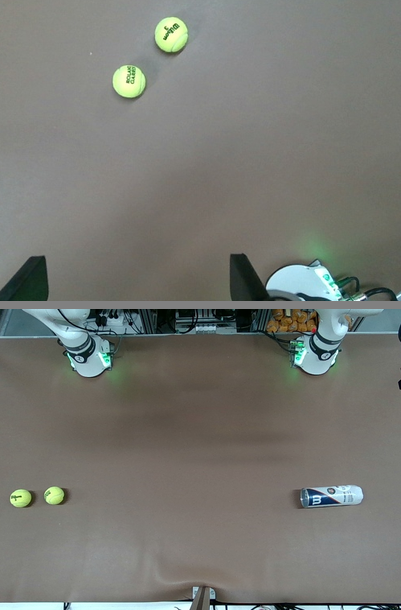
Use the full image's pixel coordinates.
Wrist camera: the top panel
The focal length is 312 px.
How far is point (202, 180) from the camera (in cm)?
72.2
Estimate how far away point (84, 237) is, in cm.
75.4
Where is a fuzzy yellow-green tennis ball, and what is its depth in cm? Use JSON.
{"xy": [128, 80], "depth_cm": 62.9}
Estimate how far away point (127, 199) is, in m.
0.734
